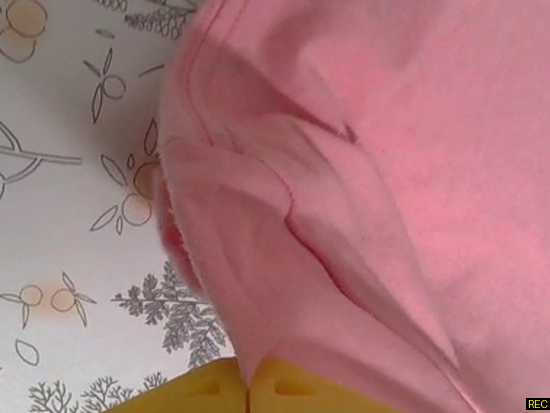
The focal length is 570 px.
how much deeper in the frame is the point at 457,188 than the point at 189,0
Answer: about 6.2 cm
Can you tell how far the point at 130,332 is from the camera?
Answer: about 17.2 cm
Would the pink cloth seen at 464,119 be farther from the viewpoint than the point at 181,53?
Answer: yes
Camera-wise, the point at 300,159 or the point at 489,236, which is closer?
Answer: the point at 300,159
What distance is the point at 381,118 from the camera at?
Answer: about 20.4 cm
